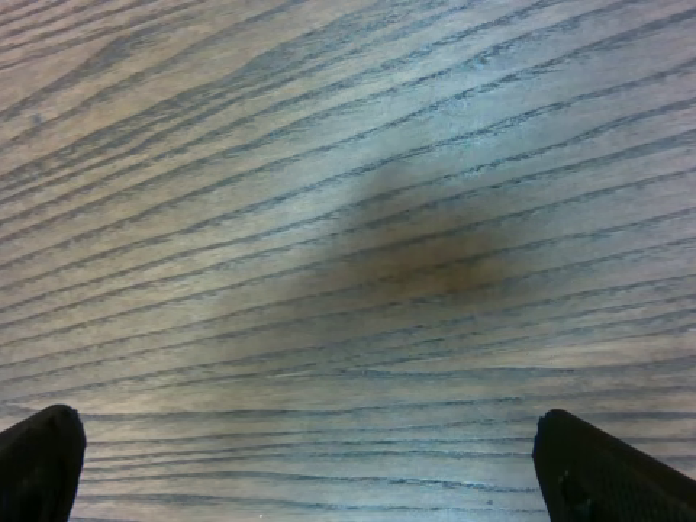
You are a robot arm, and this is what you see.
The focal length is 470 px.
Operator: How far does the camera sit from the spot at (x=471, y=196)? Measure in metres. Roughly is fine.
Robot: 0.14 metres.
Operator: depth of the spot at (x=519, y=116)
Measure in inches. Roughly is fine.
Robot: 5 inches.
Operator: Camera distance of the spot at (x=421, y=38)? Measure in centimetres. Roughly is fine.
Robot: 14 centimetres.
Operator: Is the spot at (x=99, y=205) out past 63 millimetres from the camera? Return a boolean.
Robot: True
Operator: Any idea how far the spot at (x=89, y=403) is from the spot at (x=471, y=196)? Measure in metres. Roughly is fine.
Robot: 0.15 metres.
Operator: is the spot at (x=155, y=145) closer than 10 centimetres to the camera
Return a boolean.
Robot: False
